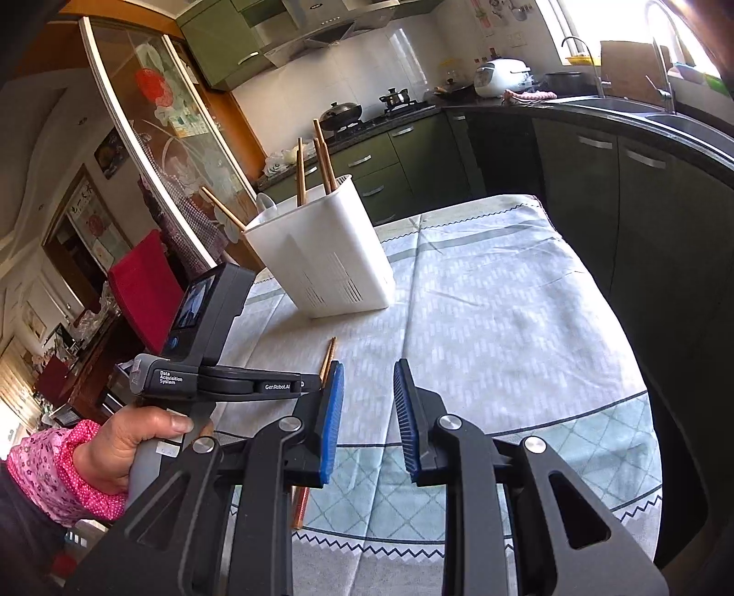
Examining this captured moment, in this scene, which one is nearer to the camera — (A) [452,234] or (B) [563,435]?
(B) [563,435]

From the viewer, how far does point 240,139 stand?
63.65 inches

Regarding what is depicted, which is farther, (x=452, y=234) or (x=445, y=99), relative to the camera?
(x=445, y=99)

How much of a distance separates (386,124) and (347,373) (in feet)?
5.405

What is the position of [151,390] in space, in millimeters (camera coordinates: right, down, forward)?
(-126, 52, 125)

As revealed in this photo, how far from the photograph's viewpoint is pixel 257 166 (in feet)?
5.708

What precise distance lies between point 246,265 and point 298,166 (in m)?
1.066

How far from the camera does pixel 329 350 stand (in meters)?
0.330

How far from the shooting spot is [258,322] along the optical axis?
0.462 m

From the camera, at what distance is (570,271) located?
25.4 centimetres

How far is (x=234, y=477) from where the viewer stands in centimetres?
6.4

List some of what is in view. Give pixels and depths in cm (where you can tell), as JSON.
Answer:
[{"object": "holder", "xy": [321, 257], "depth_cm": 30.9}, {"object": "red chair", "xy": [142, 284], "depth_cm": 87.0}, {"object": "loose chopsticks", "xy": [328, 358]}]

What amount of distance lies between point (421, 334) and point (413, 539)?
19.9 cm

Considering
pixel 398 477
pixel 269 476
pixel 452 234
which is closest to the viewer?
pixel 269 476

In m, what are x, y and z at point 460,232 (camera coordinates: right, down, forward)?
(0.147, -0.108, 0.405)

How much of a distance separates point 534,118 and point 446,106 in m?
0.856

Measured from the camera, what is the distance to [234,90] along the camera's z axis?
157.6 centimetres

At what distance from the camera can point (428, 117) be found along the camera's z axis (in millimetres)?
1425
